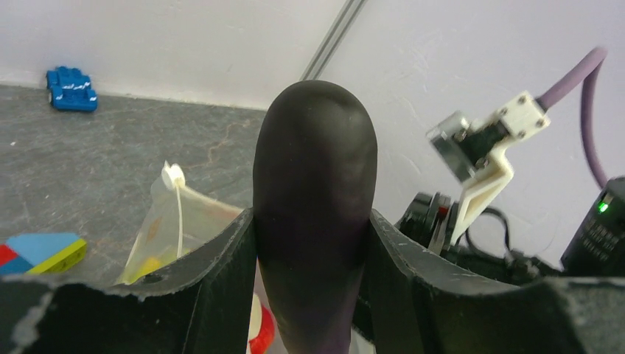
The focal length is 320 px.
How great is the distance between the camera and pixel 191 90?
68.3 centimetres

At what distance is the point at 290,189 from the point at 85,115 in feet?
1.805

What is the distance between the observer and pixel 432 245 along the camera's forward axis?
6.88 inches

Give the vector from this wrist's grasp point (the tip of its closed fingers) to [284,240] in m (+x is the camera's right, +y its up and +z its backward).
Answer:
(-0.010, -0.005, 0.030)

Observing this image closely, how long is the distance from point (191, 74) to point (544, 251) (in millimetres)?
721

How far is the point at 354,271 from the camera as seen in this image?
128mm

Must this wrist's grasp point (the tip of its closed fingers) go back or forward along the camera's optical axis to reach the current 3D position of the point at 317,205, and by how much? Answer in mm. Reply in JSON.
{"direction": "back", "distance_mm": 38}

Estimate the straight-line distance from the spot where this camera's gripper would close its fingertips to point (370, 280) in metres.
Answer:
0.043

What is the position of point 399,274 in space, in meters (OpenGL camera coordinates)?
(0.020, -0.024, -0.080)

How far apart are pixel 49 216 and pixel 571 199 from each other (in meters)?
0.717

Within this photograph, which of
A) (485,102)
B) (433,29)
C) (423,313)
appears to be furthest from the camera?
(433,29)

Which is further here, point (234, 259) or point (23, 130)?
point (23, 130)

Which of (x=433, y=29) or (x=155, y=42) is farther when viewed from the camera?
(x=433, y=29)

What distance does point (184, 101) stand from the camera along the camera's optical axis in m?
0.670

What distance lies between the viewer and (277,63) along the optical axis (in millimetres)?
750

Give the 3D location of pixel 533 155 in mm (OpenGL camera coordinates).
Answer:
(347, 36, -509)

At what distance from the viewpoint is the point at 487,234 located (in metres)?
0.563

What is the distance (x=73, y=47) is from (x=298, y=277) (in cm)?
59.5

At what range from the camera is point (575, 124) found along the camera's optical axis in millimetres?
471

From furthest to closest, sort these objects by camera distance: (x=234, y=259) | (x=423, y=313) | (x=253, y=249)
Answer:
(x=253, y=249), (x=234, y=259), (x=423, y=313)

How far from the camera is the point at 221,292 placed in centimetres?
7.7

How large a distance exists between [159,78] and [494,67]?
61.9cm

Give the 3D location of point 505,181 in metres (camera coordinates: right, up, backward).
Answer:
(0.098, -0.002, -0.165)

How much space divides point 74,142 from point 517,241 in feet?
2.351

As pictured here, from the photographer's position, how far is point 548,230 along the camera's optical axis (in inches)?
19.68

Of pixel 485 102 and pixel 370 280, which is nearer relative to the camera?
pixel 370 280

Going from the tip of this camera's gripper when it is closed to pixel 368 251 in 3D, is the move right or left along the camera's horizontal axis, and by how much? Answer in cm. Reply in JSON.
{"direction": "right", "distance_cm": 2.1}
